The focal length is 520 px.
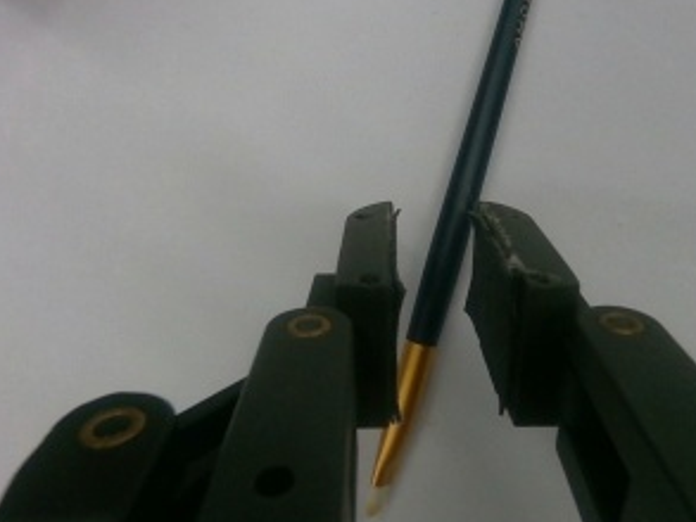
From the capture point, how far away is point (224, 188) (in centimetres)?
13.7

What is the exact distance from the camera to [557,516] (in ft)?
0.386

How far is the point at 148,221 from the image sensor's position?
0.142 metres

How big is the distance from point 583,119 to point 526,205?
2.4cm

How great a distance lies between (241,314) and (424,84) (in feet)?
0.242

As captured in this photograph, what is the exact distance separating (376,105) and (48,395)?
11.7 cm

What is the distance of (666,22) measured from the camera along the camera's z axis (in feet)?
0.370

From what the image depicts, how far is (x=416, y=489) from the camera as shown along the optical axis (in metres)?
0.125

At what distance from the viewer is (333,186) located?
0.130m

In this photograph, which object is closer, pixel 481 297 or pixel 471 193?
pixel 481 297

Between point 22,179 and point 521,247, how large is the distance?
13.7 cm

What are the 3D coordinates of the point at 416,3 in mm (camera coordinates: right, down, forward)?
(17, -64, 126)

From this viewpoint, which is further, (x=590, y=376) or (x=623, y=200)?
(x=623, y=200)

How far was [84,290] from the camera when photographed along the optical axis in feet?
0.478

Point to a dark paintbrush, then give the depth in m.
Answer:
[466,176], 0.118 m

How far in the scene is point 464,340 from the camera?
12.3 centimetres

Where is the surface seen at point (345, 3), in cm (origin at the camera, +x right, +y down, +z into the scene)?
(0.0, -6.5, 13.0)

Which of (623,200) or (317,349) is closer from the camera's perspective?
(317,349)
